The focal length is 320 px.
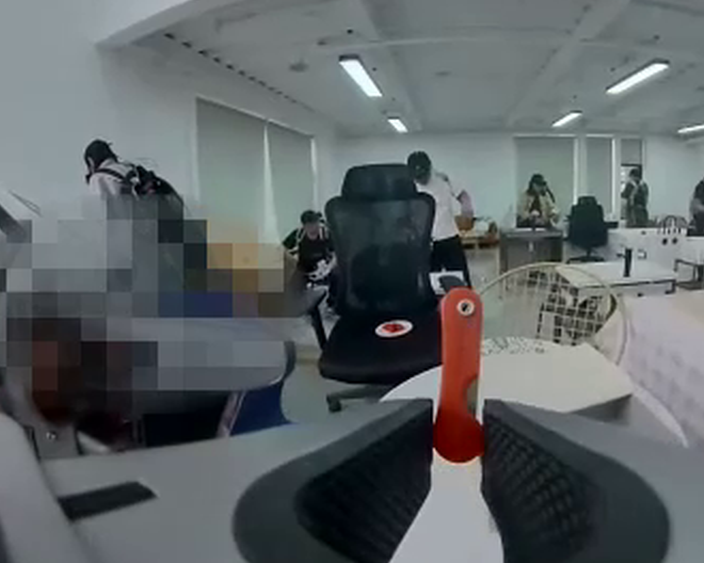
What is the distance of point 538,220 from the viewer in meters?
3.55

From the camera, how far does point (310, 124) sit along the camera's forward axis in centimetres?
532.2

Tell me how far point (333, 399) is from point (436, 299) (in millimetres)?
709

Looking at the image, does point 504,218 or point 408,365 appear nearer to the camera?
point 408,365

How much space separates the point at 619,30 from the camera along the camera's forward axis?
69.42 inches

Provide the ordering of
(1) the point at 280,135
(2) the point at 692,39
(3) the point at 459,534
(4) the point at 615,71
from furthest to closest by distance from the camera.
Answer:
(1) the point at 280,135 → (4) the point at 615,71 → (2) the point at 692,39 → (3) the point at 459,534

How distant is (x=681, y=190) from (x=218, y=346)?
640.5 centimetres

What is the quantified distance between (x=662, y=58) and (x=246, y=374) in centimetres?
425.8

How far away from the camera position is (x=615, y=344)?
76.7cm

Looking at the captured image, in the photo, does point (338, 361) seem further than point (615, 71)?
No

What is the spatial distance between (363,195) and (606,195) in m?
4.63

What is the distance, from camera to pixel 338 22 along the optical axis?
8.016 feet

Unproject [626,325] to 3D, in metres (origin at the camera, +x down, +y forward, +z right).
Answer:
(0.152, 0.697, 0.762)

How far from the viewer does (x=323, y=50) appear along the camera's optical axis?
2.97m

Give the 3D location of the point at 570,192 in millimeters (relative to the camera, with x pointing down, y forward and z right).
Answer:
(-1374, 4084, 3345)

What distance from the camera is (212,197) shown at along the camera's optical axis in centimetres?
369.7

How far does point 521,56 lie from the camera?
2.72 metres

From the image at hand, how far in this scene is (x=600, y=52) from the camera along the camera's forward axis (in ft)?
7.41

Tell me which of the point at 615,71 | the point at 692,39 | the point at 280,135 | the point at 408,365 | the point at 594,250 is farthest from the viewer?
the point at 280,135

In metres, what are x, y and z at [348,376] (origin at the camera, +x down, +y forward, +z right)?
(0.329, 1.144, -0.019)

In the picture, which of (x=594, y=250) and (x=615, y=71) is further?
(x=594, y=250)

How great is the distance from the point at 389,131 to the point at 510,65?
2307 millimetres

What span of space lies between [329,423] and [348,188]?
148.4 cm
